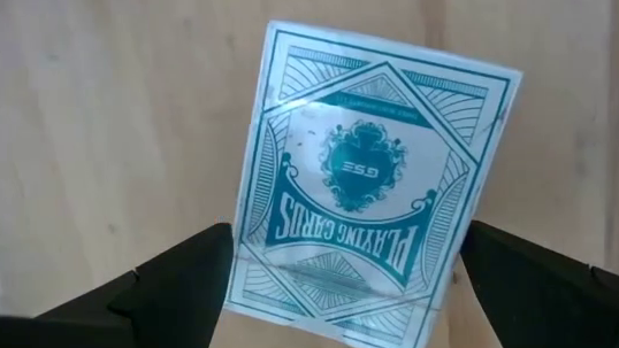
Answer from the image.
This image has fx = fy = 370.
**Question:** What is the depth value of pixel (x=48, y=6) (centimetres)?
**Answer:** It's 12.7cm away.

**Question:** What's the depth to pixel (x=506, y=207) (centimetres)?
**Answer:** Somewhere near 11.8cm.

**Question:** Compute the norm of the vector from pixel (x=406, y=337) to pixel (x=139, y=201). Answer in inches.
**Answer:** roughly 4.2in

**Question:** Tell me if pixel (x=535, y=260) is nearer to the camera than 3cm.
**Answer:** No.

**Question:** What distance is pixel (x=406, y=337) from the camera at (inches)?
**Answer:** Roughly 4.5in.

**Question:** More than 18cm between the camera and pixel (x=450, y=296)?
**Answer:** No.

